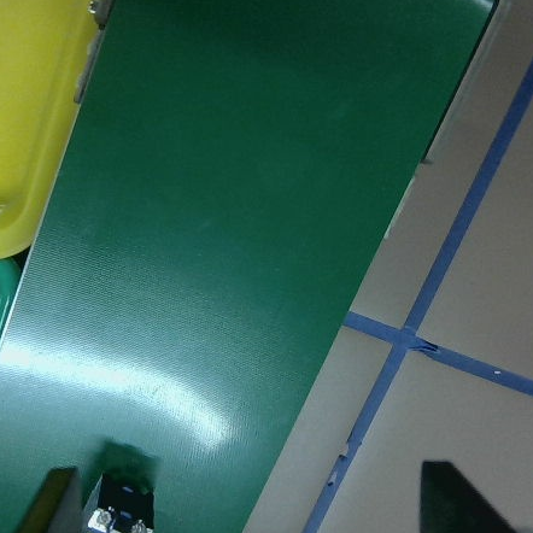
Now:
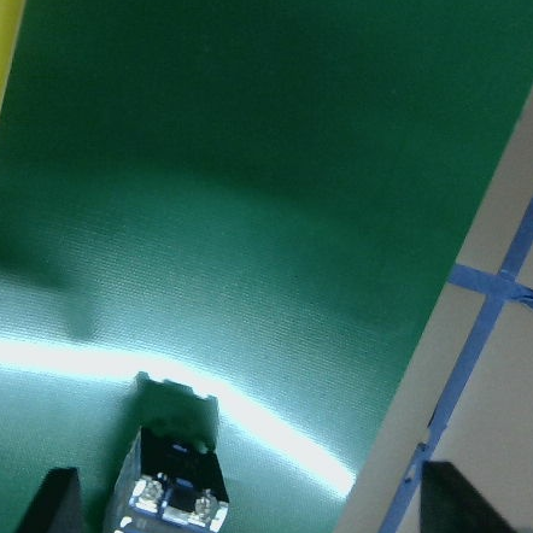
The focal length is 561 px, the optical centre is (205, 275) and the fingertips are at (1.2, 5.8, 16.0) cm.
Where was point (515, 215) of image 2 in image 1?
[418, 281]
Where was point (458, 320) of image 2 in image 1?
[371, 361]
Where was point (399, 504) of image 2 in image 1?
[323, 504]
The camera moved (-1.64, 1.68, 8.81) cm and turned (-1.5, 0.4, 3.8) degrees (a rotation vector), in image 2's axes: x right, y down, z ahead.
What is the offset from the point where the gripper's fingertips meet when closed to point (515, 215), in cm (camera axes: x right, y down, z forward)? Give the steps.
In image 1: (418, 281)
Lens distortion: small
With the camera's turn undone = (418, 281) rotated by (1.5, -0.4, -3.8) degrees = (413, 252)
Parallax in x = 413 - 515 = -102 px
Pixels from centre = 413 - 205 = 208 px
Depth = (focal length * move right - pixels from centre * move ahead) / parallax = (561 * (-1.64) - 208 * 8.81) / (-102) = (-920.04 - 1832.48) / (-102) = -2752.52 / (-102) = 27.0 cm
Right of the camera = (x - centre x) * depth / focal length = (515 - 205) * 27.0 / 561 = 14.9 cm
Down from the camera = (y - centre y) * depth / focal length = (215 - 275) * 27.0 / 561 = -2.9 cm
Offset = (right, down, depth) - fingertips = (14.9, -2.9, 27.0) - (1.2, 5.8, 16.0) = (13.7, -8.7, 11.0) cm
Between the fingers? no
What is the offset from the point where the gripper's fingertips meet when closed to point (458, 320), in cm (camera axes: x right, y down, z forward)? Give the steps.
In image 1: (371, 361)
Lens distortion: small
With the camera's turn undone = (371, 361) rotated by (1.5, -0.4, -3.8) degrees = (371, 335)
Parallax in x = 371 - 458 = -87 px
Pixels from centre = 371 - 205 = 166 px
Depth = (focal length * move right - pixels from centre * move ahead) / parallax = (561 * (-1.64) - 166 * 8.81) / (-87) = (-920.04 - 1462.46) / (-87) = -2382.5 / (-87) = 27.4 cm
Right of the camera = (x - centre x) * depth / focal length = (458 - 205) * 27.4 / 561 = 12.4 cm
Down from the camera = (y - centre y) * depth / focal length = (320 - 275) * 27.4 / 561 = 2.2 cm
Offset = (right, down, depth) - fingertips = (12.4, 2.2, 27.4) - (1.2, 5.8, 16.0) = (11.2, -3.6, 11.4) cm
Between the fingers? no
